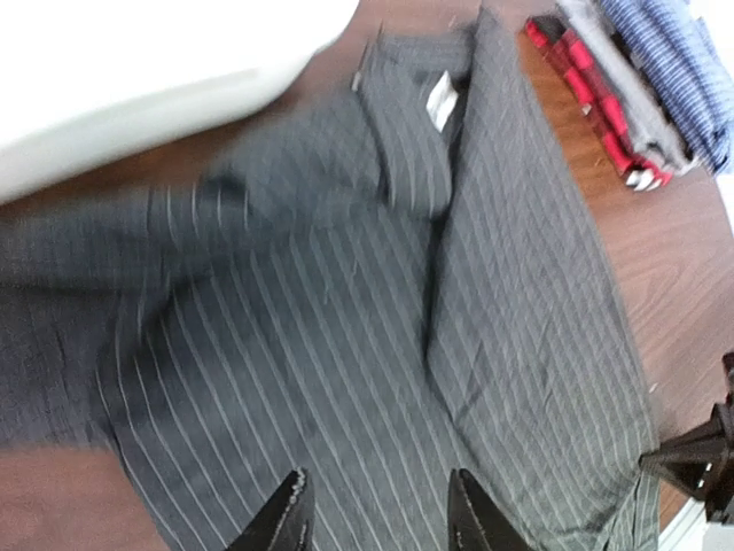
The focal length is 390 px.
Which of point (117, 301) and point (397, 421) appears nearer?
point (117, 301)

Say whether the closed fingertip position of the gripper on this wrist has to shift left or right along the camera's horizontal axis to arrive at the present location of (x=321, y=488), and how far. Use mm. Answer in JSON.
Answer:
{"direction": "left", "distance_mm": 31}

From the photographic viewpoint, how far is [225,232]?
0.183 meters

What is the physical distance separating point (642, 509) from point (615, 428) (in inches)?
3.98

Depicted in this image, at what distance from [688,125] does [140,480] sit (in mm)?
470

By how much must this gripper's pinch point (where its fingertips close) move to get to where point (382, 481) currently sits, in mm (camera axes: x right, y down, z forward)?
(2, 56, 106)

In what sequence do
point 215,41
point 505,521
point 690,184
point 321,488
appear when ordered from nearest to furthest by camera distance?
1. point 505,521
2. point 215,41
3. point 321,488
4. point 690,184

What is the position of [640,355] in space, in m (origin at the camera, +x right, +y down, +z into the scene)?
(0.236, 0.061, 0.286)

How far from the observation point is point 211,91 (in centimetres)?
14.7

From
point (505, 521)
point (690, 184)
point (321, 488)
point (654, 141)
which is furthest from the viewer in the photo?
point (690, 184)

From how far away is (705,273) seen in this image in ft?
1.202

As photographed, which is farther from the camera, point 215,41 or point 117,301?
point 117,301

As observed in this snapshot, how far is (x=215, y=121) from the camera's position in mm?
188

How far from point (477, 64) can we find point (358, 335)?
0.203m

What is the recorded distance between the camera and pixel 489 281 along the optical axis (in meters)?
0.223

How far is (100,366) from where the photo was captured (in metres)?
0.156

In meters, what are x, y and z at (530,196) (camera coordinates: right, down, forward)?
(0.107, -0.063, 0.249)

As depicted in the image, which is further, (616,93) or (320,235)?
(616,93)

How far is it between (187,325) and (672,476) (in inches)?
15.35

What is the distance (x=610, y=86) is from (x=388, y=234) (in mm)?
286

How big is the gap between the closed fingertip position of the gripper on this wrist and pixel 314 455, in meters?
0.109

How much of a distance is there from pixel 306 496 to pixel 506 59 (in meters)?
0.298

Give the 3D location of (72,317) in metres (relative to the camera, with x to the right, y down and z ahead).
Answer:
(-0.155, 0.015, 0.155)

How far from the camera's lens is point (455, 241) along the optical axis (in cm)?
21.7

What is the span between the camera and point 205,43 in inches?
5.11

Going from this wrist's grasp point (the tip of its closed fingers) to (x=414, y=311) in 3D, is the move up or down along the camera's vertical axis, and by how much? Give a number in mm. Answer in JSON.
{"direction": "up", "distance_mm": 39}

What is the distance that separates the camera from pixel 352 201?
0.697ft
